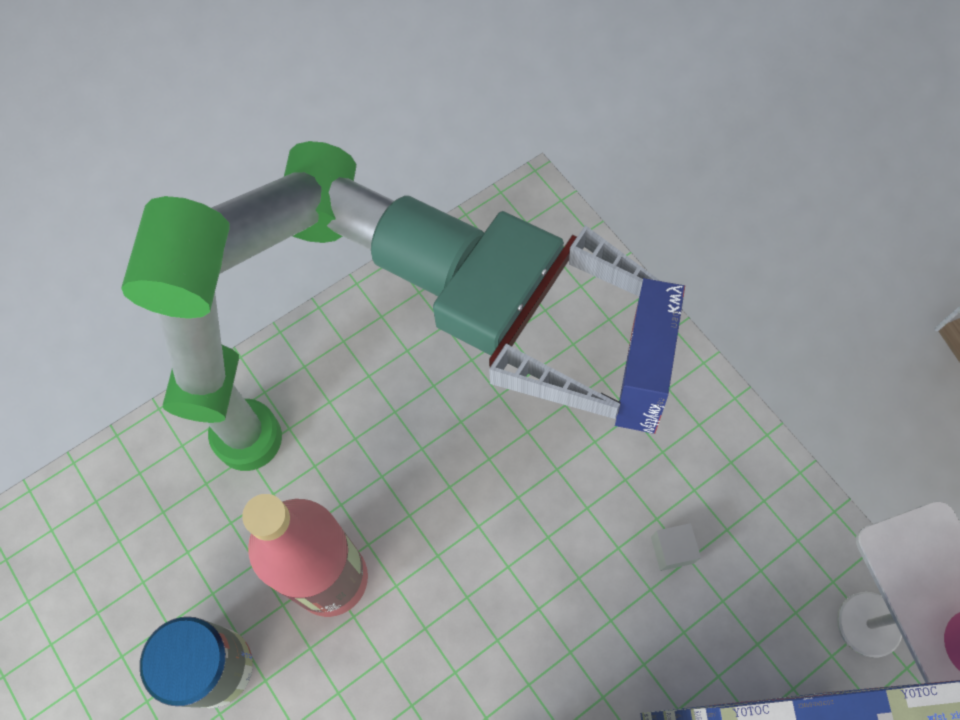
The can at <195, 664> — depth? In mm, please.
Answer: 791 mm
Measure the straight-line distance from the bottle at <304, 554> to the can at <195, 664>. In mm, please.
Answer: 174 mm
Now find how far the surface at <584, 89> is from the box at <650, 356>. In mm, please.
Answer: 1671 mm
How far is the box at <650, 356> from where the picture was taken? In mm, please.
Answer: 606 mm
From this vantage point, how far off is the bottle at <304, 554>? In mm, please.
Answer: 712 mm
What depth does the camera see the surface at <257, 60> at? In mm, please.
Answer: 2182 mm
